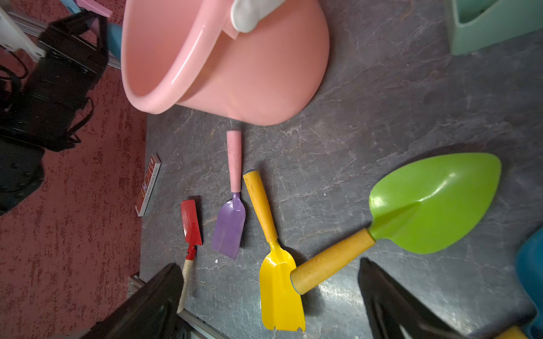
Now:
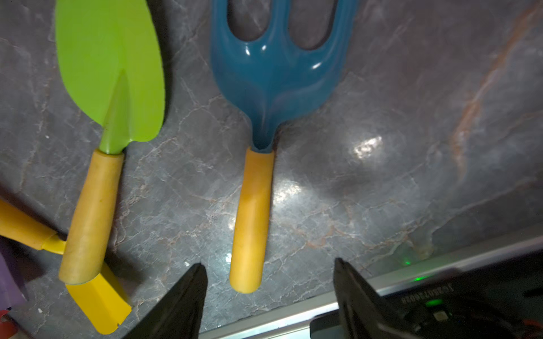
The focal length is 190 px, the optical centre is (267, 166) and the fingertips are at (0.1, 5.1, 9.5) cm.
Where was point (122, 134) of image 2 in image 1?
[388, 233]
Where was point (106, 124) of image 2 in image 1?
[385, 222]
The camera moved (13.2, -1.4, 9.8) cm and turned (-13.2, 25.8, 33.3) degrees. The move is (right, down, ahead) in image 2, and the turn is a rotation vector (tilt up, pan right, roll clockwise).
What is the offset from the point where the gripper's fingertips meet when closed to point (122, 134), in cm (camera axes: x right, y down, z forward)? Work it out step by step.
Same point in image 1: (388, 233)
Lens distortion: small
Without the rotation = (388, 233) rotated by (13.2, -25.8, -33.3) degrees = (294, 141)
Parallax in x = 294 - 122 = 172 px
Pixels from centre = 294 - 267 = 27 px
Depth = (focal length · move right - pixels from centre · move ahead) / parallax = (190 · 13.2 - 27 · 9.8) / 172 = (2508 - 264.6) / 172 = 2243.4 / 172 = 13.0 cm
Right of the camera ≈ -10.0 cm
Down from the camera ≈ -2.0 cm
Offset = (right, down, depth) - fingertips = (-10.0, -2.0, 13.0) - (0.1, 5.1, 9.5) = (-10.1, -7.1, 3.5) cm
Would closing now pinch that exact spot? no
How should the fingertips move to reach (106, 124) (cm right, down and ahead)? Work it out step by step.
Same point in image 1: (385, 222)
Lens distortion: small
Without the rotation = (385, 222) rotated by (13.2, -25.8, -33.3) degrees = (288, 134)
Parallax in x = 288 - 106 = 182 px
Pixels from centre = 288 - 267 = 21 px
Depth = (focal length · move right - pixels from centre · move ahead) / parallax = (190 · 13.2 - 21 · 9.8) / 182 = (2508 - 205.8) / 182 = 2302.2 / 182 = 12.6 cm
Right of the camera ≈ -10.7 cm
Down from the camera ≈ -2.6 cm
Offset = (right, down, depth) - fingertips = (-10.7, -2.6, 12.6) - (0.1, 5.1, 9.5) = (-10.8, -7.7, 3.1) cm
Would closing now pinch that exact spot? no
